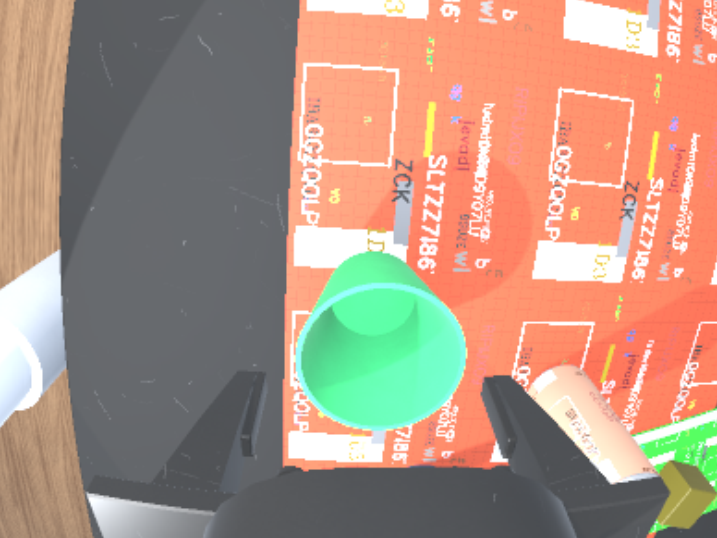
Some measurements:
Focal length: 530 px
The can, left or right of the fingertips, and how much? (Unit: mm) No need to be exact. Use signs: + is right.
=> 144
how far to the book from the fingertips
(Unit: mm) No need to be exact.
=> 438
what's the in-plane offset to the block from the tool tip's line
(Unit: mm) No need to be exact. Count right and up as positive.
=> [272, -235]
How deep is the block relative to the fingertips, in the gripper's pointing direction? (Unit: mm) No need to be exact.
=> 138
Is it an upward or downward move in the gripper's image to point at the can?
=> down
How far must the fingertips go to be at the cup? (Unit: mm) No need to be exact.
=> 208
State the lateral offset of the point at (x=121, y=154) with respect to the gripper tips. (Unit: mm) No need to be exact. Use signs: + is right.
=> -155
